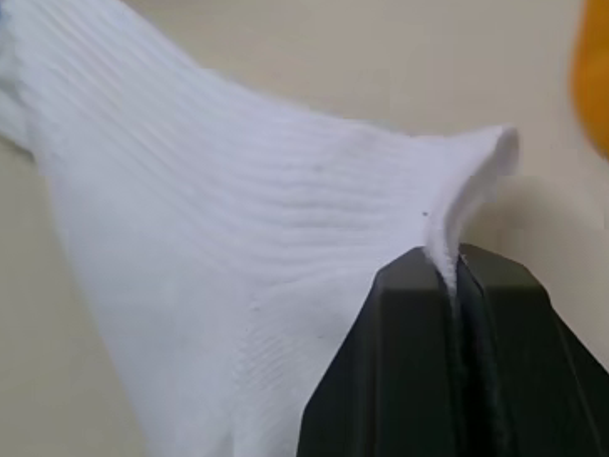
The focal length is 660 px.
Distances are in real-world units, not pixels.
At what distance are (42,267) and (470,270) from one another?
0.402 feet

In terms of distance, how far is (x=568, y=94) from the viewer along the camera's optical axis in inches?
5.79

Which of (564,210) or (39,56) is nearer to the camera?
(564,210)

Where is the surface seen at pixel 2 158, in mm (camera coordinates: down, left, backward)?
(-21, 87, -201)

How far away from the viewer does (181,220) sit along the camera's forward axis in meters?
0.147

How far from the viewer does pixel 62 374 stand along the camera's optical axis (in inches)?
5.93

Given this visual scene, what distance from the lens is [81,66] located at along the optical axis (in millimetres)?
184

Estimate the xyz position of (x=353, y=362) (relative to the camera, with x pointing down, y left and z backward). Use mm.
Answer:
(14, -5, -70)

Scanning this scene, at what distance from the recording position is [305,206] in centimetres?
12.9

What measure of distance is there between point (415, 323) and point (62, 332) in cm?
10.9

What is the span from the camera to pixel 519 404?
0.061 meters

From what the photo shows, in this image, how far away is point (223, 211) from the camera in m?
0.141

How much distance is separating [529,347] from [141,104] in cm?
13.1

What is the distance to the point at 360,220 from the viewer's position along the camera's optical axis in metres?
0.122

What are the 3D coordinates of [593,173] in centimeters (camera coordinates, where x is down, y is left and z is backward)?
(-1.2, -6.2, -13.4)

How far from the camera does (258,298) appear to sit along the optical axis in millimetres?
127

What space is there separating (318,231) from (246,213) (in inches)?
0.74

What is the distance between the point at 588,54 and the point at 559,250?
55 millimetres

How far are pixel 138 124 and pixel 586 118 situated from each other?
0.108 metres

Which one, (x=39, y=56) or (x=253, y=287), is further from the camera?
(x=39, y=56)
